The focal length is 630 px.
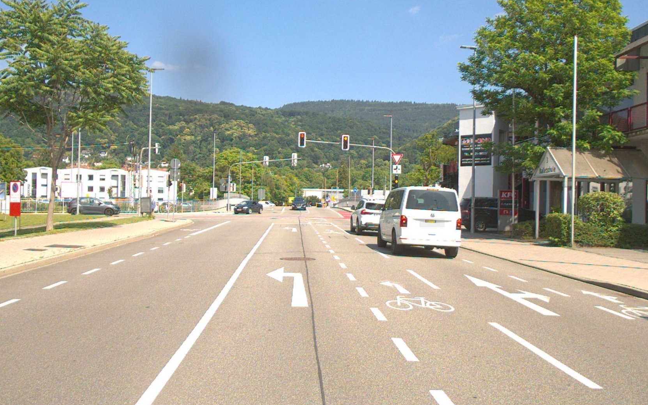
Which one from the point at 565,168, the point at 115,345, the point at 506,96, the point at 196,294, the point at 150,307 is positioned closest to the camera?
the point at 115,345

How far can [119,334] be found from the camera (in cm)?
703

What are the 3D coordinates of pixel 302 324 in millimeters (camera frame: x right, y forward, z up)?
(-260, 7613, -1402)

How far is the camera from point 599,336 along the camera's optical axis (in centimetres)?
758

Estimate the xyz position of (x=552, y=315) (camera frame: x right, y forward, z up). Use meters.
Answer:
(3.19, 8.89, -1.50)

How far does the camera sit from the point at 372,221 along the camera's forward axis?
28245mm

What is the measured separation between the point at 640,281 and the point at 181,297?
9.12 metres

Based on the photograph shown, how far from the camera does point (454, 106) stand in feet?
143

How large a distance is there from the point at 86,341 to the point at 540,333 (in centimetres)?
522

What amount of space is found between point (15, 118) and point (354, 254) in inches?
577

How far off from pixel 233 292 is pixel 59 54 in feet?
51.8

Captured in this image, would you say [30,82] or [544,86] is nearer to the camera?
[30,82]

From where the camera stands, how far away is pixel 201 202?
2880 inches

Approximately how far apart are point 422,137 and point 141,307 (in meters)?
44.8

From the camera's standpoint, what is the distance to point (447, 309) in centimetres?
913

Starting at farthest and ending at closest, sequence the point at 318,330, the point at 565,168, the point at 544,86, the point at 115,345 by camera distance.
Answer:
the point at 544,86 → the point at 565,168 → the point at 318,330 → the point at 115,345

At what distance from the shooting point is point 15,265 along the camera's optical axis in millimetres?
12959

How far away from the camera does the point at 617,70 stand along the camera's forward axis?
2855 cm

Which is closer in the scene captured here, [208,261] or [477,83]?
[208,261]

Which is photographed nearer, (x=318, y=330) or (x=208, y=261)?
(x=318, y=330)

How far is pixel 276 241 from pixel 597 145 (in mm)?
13256

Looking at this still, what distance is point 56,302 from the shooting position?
9.22 m

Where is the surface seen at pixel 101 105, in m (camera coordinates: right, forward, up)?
(-8.67, 24.35, 3.59)
